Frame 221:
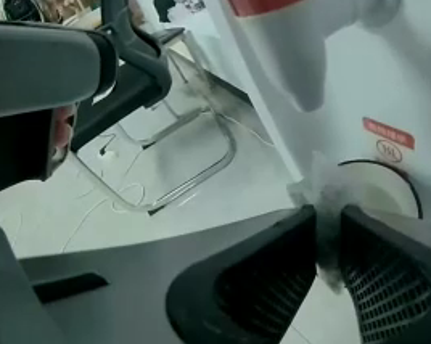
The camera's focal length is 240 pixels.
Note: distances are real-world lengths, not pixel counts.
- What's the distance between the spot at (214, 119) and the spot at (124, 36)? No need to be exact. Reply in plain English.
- Straight line: 2 feet.
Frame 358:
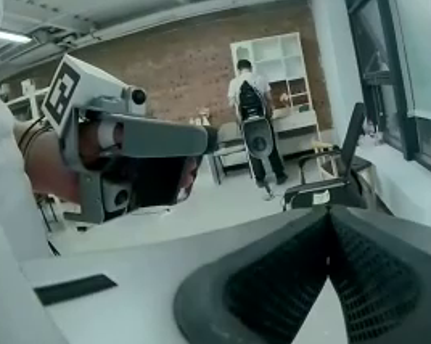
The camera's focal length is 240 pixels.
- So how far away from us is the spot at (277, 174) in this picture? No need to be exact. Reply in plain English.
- 10 feet from the camera.
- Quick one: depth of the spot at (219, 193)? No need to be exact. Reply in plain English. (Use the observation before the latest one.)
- Depth: 3 feet.
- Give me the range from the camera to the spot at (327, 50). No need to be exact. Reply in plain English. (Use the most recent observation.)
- 8 feet or so.
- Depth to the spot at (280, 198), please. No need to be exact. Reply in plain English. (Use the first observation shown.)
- Around 3 feet.
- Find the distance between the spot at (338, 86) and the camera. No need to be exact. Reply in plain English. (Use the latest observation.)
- Approximately 8 feet.
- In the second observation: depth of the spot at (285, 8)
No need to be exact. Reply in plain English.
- Roughly 10 feet.
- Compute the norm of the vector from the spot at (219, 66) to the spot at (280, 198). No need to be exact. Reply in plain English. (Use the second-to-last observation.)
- Around 3 feet, point to point.
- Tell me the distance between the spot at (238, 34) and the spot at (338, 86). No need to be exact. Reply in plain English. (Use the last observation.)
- Roughly 6 feet in a straight line.
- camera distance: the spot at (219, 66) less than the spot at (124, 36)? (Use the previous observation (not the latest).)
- nope
